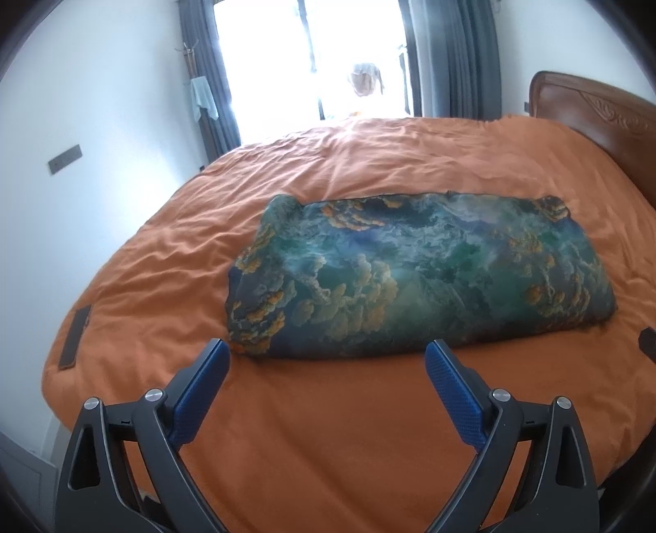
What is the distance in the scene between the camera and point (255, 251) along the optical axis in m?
0.303

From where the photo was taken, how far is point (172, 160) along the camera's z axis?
1.701 metres

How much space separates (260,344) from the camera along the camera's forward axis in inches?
9.60

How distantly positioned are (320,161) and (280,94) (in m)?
2.177

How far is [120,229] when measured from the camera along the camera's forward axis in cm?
122.7

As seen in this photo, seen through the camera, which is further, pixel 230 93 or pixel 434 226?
pixel 230 93

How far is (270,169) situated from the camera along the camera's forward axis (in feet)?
2.358

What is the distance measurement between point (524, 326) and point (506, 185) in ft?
1.554

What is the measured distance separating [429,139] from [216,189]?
79.7cm

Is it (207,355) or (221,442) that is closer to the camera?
(207,355)

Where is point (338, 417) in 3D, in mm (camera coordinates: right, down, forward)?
(10, 122, 187)

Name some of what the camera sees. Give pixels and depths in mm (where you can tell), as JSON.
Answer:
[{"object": "orange duvet", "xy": [328, 430], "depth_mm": 179}, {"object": "dark strip", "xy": [74, 336]}, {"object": "garment", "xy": [417, 279], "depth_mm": 237}]

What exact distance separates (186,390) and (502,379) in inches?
9.77

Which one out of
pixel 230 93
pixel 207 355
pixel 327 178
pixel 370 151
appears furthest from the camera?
pixel 230 93

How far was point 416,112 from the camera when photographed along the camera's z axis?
2.023 metres

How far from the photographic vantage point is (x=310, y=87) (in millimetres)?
2069

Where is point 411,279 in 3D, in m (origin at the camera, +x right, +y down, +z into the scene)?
(0.085, 0.006, 0.239)

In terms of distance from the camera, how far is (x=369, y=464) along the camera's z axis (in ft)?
0.497
